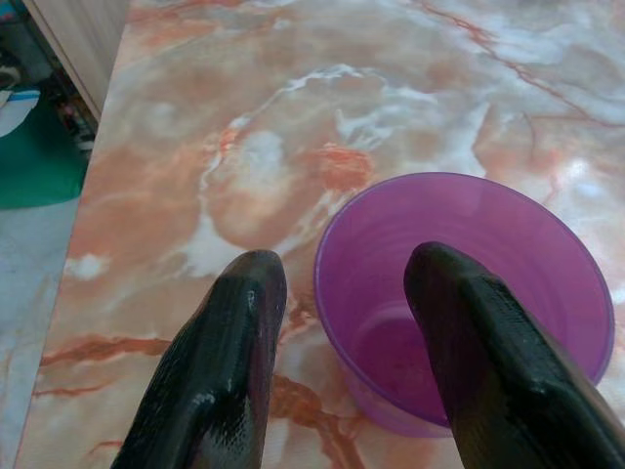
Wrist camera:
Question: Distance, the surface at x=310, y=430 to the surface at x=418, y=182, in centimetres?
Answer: 10.5 centimetres

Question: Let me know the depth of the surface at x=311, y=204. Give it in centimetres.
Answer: 22.7 centimetres

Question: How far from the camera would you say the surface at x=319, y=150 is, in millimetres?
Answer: 255 millimetres

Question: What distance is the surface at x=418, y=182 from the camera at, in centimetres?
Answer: 13.3 centimetres

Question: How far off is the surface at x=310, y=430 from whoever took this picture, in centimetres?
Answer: 15.6 centimetres

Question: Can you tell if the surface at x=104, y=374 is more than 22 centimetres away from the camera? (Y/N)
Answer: N

